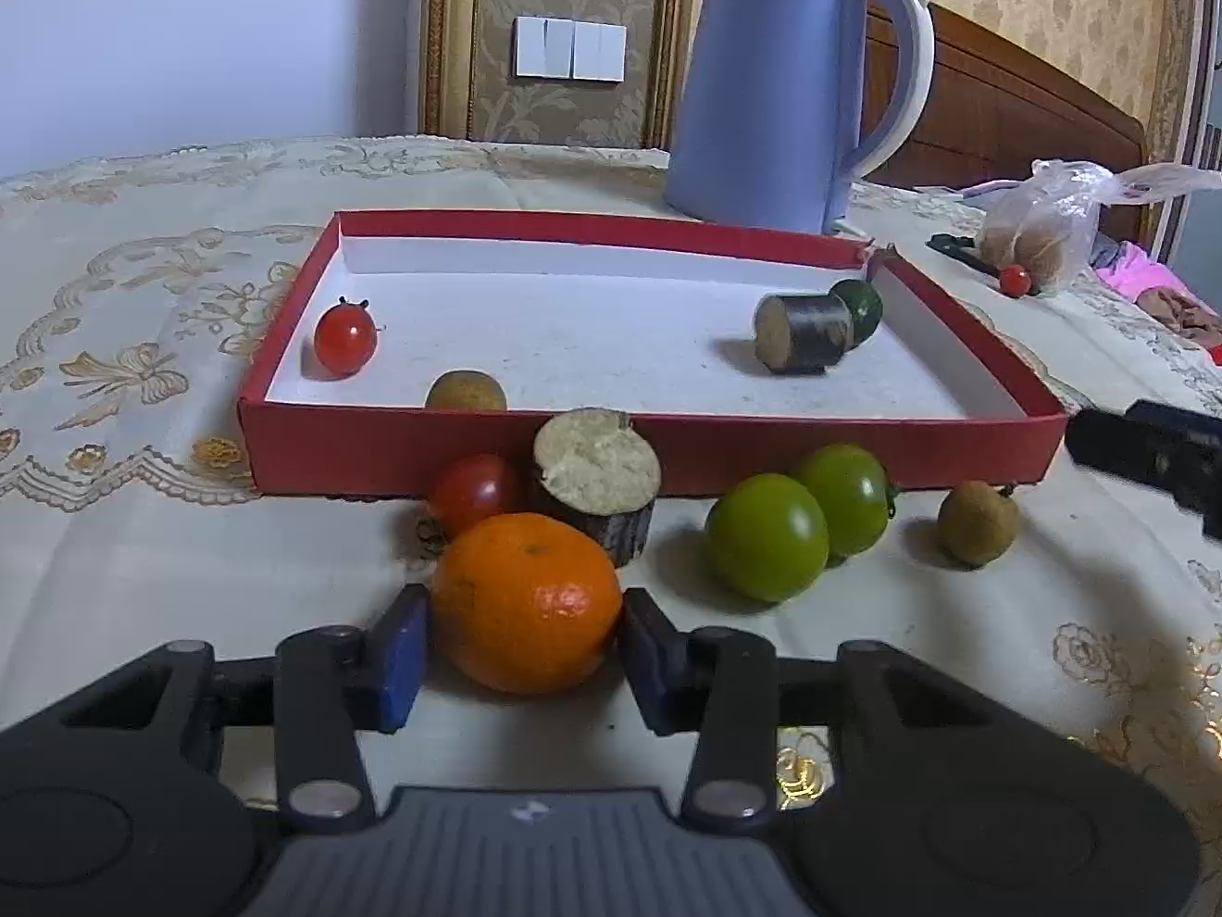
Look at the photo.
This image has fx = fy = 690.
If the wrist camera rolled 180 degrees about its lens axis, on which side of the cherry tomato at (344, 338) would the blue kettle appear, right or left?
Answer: left
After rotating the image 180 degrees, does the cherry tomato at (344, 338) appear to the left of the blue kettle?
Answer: no
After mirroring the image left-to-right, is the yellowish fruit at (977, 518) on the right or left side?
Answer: left
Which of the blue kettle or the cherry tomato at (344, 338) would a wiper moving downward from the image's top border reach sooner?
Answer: the blue kettle
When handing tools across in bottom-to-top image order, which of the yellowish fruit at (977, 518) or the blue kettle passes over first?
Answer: the yellowish fruit
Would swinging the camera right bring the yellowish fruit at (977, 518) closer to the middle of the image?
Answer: yes
